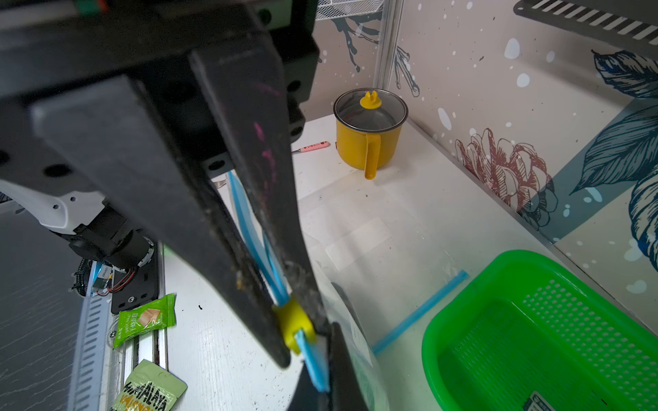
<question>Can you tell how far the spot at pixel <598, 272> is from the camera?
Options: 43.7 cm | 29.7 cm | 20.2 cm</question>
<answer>43.7 cm</answer>
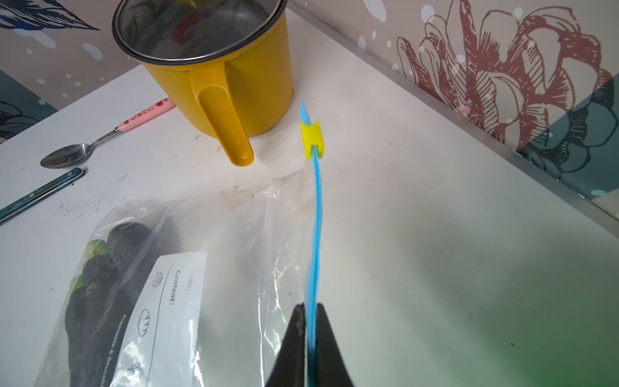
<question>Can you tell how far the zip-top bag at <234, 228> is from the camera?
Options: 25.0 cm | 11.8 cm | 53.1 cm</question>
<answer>25.0 cm</answer>
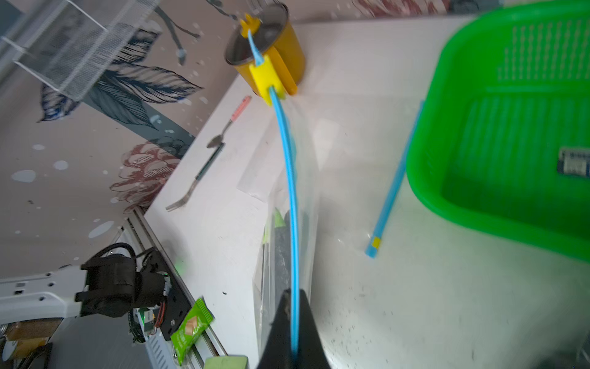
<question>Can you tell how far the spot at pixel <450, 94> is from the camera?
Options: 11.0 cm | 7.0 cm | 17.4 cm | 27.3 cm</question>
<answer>27.3 cm</answer>
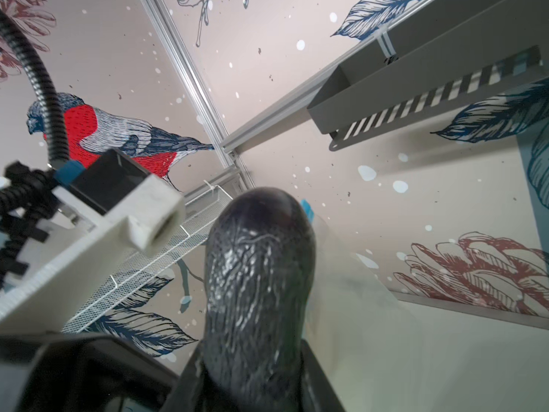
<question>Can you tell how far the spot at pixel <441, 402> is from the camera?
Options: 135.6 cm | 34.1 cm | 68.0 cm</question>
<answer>34.1 cm</answer>
